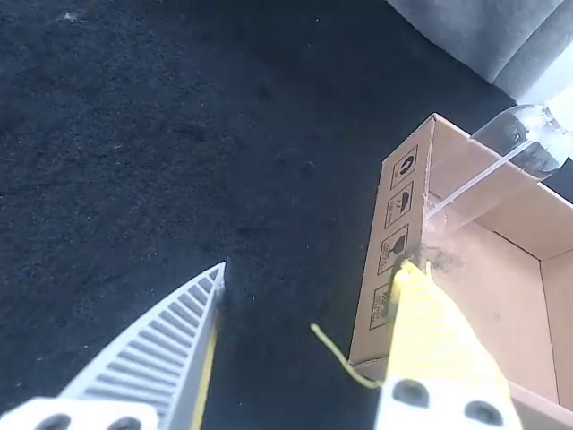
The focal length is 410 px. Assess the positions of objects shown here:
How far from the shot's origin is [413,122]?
0.337 m

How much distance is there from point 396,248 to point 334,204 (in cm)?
5.7

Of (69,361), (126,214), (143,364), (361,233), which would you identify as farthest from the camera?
(361,233)

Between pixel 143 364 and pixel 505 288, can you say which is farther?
pixel 505 288

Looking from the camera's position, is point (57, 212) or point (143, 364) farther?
point (57, 212)

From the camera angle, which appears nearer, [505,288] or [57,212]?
[57,212]

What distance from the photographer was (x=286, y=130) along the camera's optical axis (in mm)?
271

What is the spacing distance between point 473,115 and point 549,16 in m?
0.185

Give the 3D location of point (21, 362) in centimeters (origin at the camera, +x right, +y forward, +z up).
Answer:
(-9.7, 15.3, -5.8)

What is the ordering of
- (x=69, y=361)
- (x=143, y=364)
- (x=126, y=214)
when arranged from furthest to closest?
(x=126, y=214) > (x=69, y=361) > (x=143, y=364)

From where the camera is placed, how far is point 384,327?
185mm

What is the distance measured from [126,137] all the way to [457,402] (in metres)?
0.198

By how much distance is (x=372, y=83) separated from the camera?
33.8 centimetres

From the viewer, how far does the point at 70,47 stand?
0.230m

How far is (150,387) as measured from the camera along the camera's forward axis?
3.27 inches

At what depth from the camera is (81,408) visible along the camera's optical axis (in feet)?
0.238

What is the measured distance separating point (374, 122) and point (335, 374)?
193mm

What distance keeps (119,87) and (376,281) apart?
179 millimetres

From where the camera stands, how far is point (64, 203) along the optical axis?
189 mm

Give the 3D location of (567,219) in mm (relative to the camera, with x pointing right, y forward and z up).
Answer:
(201, 281, -7)

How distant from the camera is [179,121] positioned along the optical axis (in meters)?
0.238

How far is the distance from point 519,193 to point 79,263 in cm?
27.2

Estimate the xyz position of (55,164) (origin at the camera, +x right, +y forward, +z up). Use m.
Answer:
(-0.106, 0.196, 0.021)
